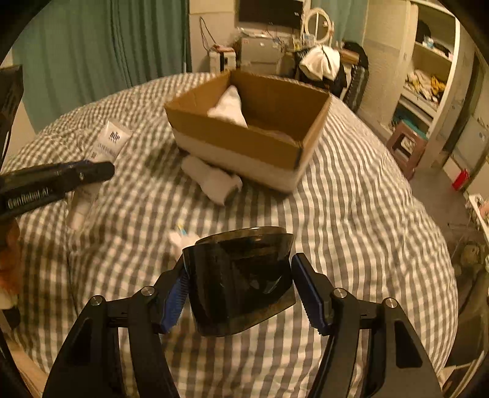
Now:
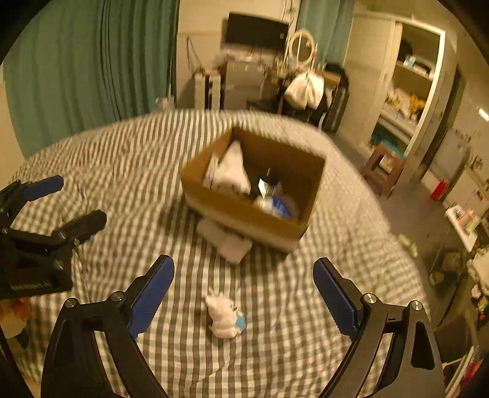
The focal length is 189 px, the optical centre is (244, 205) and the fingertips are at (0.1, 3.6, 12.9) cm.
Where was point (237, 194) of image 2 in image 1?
[228, 123]
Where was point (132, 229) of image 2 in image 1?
[117, 170]
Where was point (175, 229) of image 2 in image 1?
[161, 170]
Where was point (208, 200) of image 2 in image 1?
[193, 131]
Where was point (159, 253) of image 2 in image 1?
[137, 191]
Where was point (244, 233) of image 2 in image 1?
[233, 168]
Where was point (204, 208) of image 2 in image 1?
[191, 144]
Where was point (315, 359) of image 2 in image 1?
[311, 340]
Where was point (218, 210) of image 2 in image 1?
[204, 141]
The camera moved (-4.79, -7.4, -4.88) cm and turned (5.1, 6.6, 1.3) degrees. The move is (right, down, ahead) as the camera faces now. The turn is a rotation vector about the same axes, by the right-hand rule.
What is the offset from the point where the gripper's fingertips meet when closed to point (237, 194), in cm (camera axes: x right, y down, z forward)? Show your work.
In image 1: (228, 123)
Lens distortion: too large to triangulate
Depth ~ 35.7 cm
Right of the camera = (x - centre x) * depth / focal length = (237 - 244) * 35.7 / 189 = -1.3 cm
Down from the camera = (y - centre y) * depth / focal length = (194 - 205) * 35.7 / 189 = -2.1 cm
Offset = (right, down, depth) - fingertips = (-1.3, -2.1, 35.7) - (0.1, 3.6, 12.9) = (-1.4, -5.7, 22.8) cm
Is that point where the fingertips would close? no
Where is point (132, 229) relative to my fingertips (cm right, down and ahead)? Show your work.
In image 1: (117, 170)
Lens distortion: too large to triangulate
Depth ~ 29.0 cm
Right of the camera ~ -19.8 cm
Down from the camera ~ 4.2 cm
Offset = (right, down, depth) - fingertips = (-19.8, 4.2, 29.0) - (0.1, 3.6, 12.9) = (-19.9, 0.6, 16.1) cm
Is that point where the fingertips would close? no
